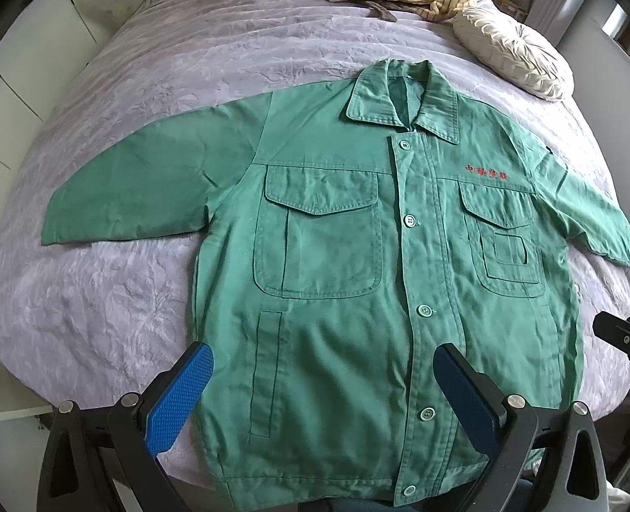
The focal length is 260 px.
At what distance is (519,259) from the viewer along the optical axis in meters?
0.289

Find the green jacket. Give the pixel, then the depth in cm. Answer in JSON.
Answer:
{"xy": [340, 284], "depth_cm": 26.1}

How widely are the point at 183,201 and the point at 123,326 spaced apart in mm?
164

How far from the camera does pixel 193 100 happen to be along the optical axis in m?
0.337

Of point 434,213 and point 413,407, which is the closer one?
point 413,407

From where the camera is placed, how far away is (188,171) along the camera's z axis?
299 millimetres

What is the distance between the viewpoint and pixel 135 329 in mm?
229

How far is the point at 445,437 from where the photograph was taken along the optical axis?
191 millimetres

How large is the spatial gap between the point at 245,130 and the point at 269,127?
33 millimetres

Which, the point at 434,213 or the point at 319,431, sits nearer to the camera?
the point at 319,431

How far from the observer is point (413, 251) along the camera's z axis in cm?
28.1

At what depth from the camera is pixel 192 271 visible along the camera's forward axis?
0.858ft

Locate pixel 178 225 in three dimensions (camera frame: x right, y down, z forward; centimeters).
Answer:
(-16.1, -3.6, 27.7)

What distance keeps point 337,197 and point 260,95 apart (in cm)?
21.1

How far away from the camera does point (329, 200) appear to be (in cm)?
30.0

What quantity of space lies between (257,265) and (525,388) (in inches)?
13.71

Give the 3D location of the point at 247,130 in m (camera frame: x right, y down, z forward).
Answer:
(-0.092, -0.171, 0.318)

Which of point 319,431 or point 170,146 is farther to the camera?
point 170,146
